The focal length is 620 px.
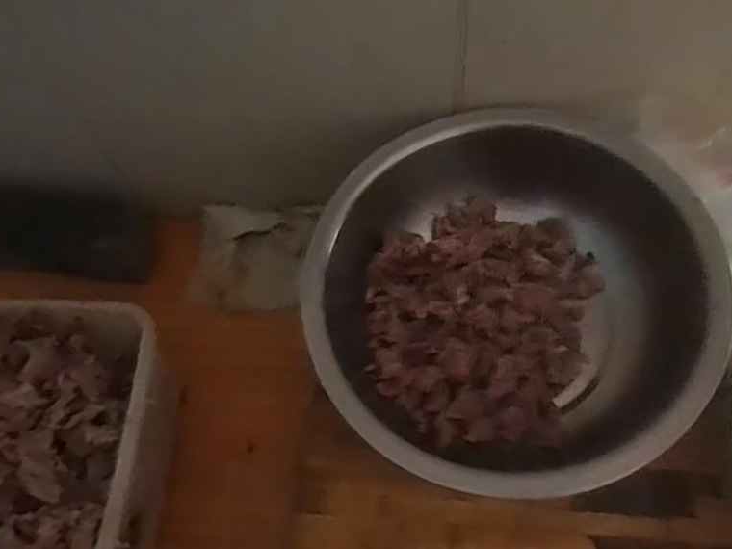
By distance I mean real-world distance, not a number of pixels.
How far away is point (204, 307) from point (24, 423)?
0.819 ft

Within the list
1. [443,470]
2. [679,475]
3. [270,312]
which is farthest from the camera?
[270,312]

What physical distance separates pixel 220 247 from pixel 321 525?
0.365m

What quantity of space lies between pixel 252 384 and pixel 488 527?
0.303m

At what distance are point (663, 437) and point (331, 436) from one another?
29.1 centimetres

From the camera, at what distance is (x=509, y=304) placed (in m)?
0.588

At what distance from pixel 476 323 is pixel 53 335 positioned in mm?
411

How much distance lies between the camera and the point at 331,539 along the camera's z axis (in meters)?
0.564

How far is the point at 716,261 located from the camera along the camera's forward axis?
0.496 metres

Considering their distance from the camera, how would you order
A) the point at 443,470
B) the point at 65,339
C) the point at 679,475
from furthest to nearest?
the point at 65,339 → the point at 679,475 → the point at 443,470

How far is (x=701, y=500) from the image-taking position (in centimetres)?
54.3

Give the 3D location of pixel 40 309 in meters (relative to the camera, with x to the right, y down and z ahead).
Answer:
(-0.323, 0.035, 0.641)

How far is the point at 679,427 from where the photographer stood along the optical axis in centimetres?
45.5

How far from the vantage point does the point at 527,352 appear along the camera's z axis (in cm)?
56.9

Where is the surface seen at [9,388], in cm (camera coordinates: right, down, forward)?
(-31.1, 10.0, 56.4)

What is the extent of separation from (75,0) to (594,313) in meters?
0.827

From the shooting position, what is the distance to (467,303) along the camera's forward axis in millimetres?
588

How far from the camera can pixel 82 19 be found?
0.944m

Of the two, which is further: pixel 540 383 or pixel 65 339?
pixel 65 339

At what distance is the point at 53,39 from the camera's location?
94.1 centimetres

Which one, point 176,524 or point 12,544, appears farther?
point 176,524

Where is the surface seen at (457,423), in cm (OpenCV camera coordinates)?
(8.3, 13.5, 56.0)

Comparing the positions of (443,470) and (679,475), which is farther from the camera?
(679,475)
